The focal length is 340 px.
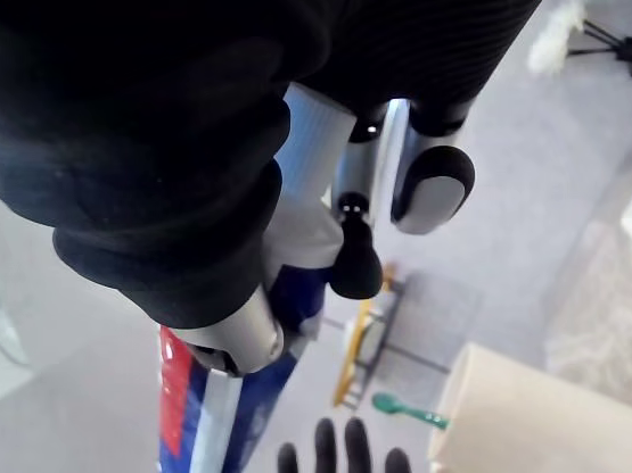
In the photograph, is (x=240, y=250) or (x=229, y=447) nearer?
(x=240, y=250)

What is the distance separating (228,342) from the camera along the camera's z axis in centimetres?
7.9

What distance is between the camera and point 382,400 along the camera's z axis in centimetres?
30.1

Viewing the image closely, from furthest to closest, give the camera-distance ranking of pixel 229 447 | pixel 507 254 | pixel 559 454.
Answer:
pixel 507 254, pixel 559 454, pixel 229 447

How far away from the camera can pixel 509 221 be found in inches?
19.66

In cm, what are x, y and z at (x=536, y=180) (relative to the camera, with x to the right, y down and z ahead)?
(30.0, -7.6, 46.4)

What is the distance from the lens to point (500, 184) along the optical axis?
488 mm

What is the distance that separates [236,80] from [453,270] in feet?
1.90

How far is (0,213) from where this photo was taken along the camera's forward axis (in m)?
1.02

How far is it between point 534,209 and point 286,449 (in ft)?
1.48

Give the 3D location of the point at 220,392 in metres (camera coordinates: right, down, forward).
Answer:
(-0.028, 0.046, 0.099)

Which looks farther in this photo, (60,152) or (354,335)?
(354,335)

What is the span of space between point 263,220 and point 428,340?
652mm

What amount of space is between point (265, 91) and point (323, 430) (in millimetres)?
224

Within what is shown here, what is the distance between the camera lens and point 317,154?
0.09m

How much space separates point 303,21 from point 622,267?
0.43m

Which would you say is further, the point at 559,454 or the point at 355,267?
the point at 559,454

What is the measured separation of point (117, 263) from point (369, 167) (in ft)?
0.29

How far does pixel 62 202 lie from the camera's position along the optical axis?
0.05 metres

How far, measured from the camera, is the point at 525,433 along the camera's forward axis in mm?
188

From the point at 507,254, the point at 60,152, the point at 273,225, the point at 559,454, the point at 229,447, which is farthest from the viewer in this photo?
the point at 507,254

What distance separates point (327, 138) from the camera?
88 millimetres

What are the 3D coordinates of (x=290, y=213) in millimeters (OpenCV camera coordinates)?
(-7, -6, 94)
